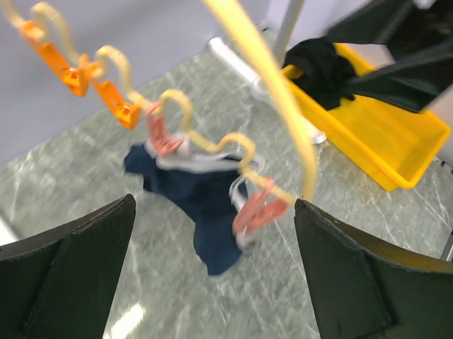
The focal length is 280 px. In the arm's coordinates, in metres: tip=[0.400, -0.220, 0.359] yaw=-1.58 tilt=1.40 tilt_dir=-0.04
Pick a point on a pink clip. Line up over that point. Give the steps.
Pink clip: at (253, 215)
Where the gripper would land: (185, 286)
Gap right in the picture ~ 0.043 m
Gap up in the picture ~ 0.025 m
Picture right, in the arm's axes = (cos(yaw), sin(yaw)) = (cos(-1.58), sin(-1.58)) = (-0.009, -1.000)
Picture up, in the arm's axes = (-sin(yaw), cos(yaw)) = (1.000, -0.009)
Move = gap right * picture right + gap up * picture up = 0.043 * (-0.009, -1.000) + 0.025 * (1.000, -0.009) = (0.025, -0.043) m
Goal = tip + move = (0.400, -0.220) + (0.025, -0.043) = (0.425, -0.263) m
Distance to move = sqrt(0.025**2 + (-0.043)**2) = 0.050 m
Lined up before the move (within 0.02 m)? 0.050 >= 0.02, so no
